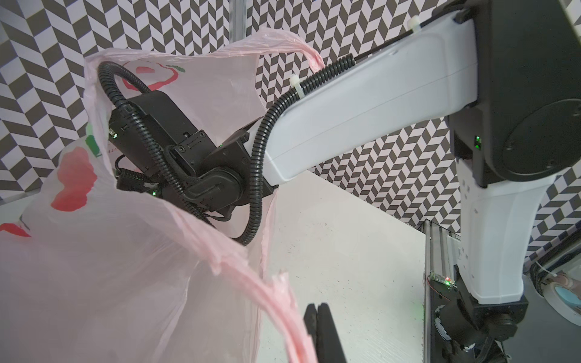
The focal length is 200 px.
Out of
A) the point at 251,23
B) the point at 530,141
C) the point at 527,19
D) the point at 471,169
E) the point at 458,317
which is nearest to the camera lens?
the point at 527,19

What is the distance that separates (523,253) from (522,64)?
0.206 metres

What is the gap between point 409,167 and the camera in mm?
594

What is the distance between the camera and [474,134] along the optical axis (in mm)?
156

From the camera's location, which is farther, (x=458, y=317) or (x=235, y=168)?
(x=458, y=317)

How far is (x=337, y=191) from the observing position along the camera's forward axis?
0.605 m

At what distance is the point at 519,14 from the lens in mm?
102

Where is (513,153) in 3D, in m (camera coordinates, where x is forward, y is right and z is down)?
(0.138, 0.141, -0.027)

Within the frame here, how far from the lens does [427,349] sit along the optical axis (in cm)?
33.5

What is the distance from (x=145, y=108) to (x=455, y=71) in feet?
0.787

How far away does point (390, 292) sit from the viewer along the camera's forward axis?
403 millimetres

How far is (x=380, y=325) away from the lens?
35.2cm

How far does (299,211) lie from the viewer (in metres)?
0.503

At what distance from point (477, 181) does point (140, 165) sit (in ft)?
1.046

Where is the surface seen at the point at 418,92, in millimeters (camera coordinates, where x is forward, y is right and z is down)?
(137, 76, -65)

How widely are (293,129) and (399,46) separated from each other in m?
0.087

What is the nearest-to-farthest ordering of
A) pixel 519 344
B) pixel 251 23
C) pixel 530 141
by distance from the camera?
pixel 530 141 < pixel 519 344 < pixel 251 23

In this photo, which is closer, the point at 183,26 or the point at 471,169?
the point at 471,169

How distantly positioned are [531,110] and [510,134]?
0.050 feet

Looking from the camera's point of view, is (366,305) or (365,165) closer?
(366,305)

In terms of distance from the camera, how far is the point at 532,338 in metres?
0.403

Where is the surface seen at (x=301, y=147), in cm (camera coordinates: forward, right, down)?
(16.8, -0.4, -3.6)

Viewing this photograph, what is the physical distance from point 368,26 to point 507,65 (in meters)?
0.469
